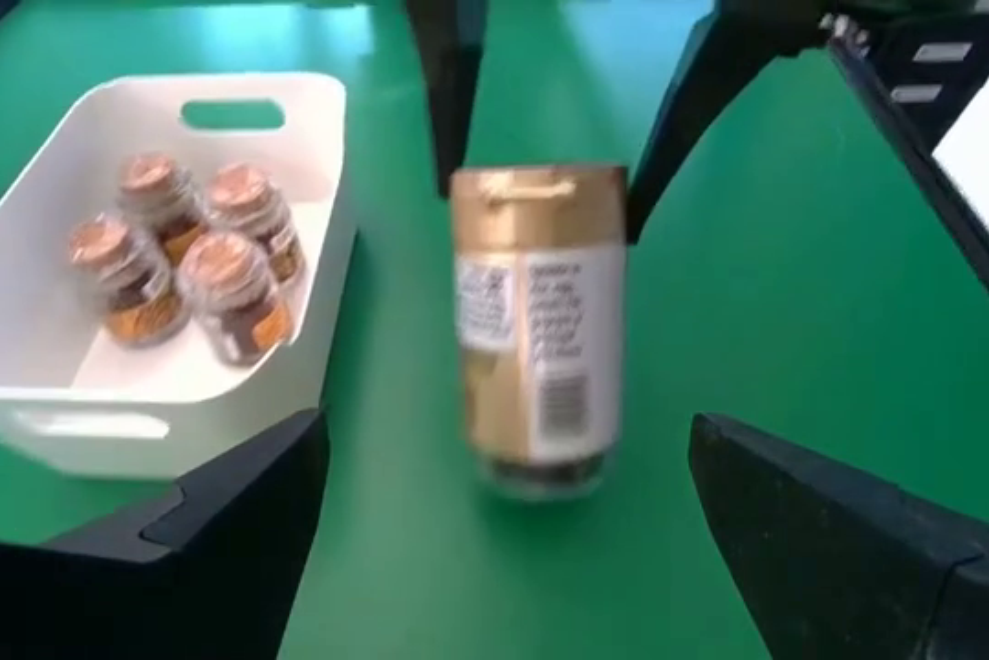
Question: What is the longest dimension of the jar @ (116, 255), in millimeters? Leave out the unit.
Answer: 64

Question: Before the grasp: does the jar @ (116, 255) fit within a 20 millimeters grip aperture?
Answer: Nope.

Question: Could you estimate how far the jar @ (116, 255) is from the camera, in millimeters? Leave out the unit.
Answer: 261

Question: How far is the white tray @ (2, 354) from me, looking through this camera, in millimeters? Leave out the unit.
Answer: 250

